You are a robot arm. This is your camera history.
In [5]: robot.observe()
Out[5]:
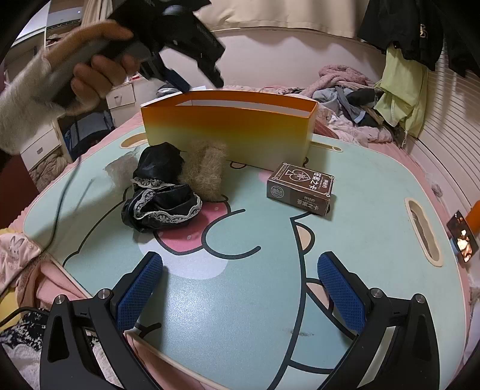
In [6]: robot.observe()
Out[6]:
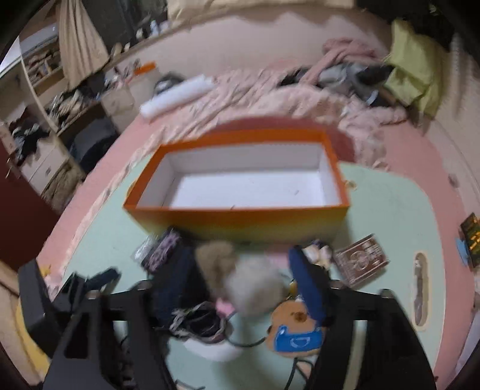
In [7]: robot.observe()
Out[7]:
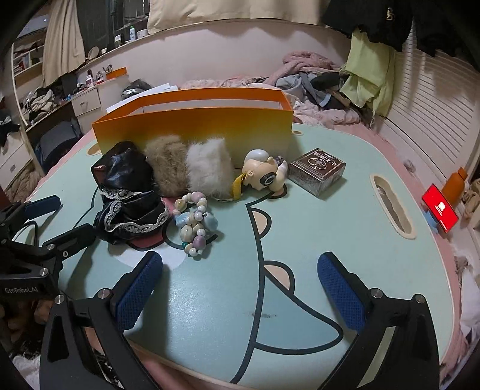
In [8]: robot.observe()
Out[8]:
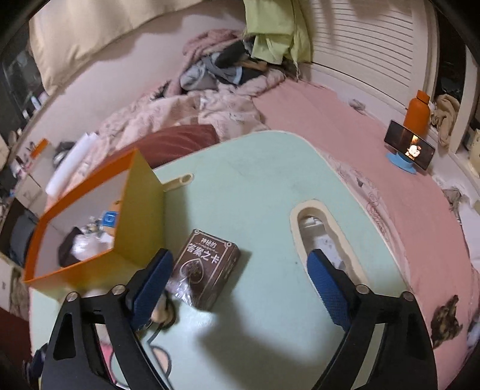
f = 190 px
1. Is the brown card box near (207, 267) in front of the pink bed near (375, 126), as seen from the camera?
Yes
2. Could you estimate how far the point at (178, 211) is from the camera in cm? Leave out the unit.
18.9
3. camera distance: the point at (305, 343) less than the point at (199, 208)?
Yes
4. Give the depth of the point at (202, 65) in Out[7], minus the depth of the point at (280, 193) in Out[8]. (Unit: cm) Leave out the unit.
83.8
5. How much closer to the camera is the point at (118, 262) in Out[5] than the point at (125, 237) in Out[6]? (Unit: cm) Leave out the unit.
13.3
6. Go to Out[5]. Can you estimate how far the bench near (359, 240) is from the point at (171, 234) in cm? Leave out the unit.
15.1
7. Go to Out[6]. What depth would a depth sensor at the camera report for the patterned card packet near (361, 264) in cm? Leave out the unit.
14.5
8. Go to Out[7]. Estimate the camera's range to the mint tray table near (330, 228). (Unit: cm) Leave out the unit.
13.8
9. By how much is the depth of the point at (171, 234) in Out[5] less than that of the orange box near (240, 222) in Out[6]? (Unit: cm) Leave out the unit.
2.9
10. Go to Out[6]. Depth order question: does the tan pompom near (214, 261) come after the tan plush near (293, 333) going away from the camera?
Yes
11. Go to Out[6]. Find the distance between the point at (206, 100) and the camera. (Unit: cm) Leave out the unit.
57.4
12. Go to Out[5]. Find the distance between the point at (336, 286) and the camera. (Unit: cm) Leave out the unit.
8.0
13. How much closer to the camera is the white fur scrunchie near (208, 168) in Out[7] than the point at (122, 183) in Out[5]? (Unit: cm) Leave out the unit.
4.0
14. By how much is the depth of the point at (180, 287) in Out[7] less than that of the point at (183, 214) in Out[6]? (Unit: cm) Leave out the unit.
6.5
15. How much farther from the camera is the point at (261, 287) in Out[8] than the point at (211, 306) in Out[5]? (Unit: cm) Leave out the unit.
3.4
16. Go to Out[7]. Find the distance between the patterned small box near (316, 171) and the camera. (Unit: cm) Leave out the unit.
16.0
